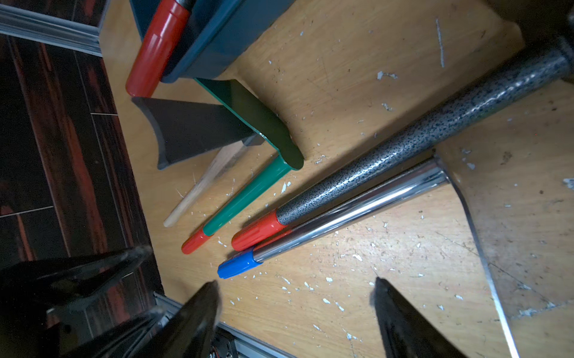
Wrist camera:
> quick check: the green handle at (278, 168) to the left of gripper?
yes
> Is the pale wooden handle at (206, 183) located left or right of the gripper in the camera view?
left
